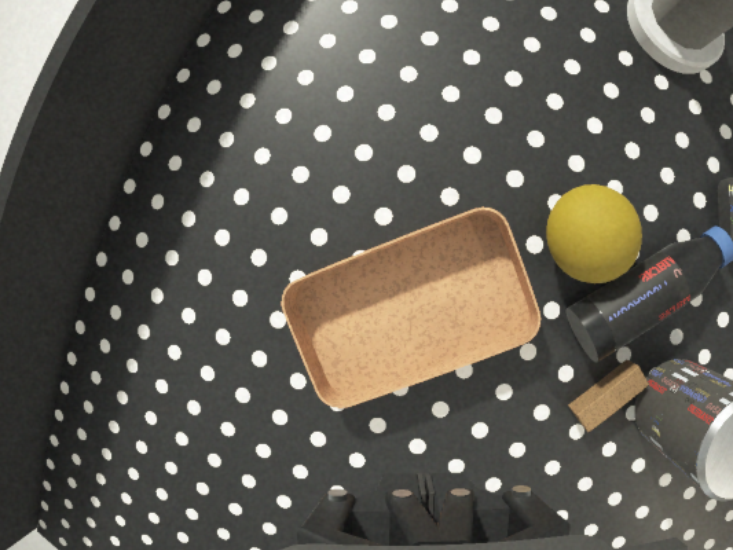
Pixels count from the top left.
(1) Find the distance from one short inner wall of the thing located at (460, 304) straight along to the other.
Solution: 0.161 m
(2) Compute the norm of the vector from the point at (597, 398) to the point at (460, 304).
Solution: 0.124 m
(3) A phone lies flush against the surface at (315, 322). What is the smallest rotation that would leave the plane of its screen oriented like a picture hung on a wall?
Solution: 90 degrees
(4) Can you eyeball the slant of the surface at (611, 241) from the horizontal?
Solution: 10 degrees
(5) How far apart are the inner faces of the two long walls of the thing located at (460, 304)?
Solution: 0.093 m
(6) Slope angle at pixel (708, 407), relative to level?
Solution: 90 degrees
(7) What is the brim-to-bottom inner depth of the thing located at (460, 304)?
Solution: 0.030 m
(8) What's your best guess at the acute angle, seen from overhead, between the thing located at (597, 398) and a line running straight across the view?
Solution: 38 degrees
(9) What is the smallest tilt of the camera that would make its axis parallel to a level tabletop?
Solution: 82 degrees
